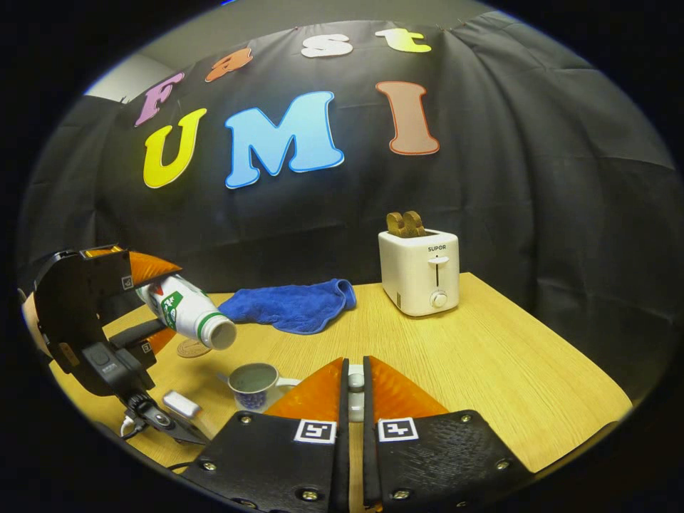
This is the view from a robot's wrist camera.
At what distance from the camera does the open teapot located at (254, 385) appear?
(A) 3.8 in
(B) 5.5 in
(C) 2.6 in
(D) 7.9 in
(D)
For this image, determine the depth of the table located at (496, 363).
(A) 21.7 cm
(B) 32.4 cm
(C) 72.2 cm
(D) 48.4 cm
(A)
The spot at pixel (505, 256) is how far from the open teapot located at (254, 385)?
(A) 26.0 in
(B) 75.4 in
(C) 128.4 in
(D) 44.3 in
(A)
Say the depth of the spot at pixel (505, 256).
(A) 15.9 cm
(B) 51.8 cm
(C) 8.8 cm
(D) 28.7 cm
(B)
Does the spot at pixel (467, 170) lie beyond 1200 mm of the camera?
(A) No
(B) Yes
(A)
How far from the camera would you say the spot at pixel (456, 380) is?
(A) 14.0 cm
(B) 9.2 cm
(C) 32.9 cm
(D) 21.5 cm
(D)
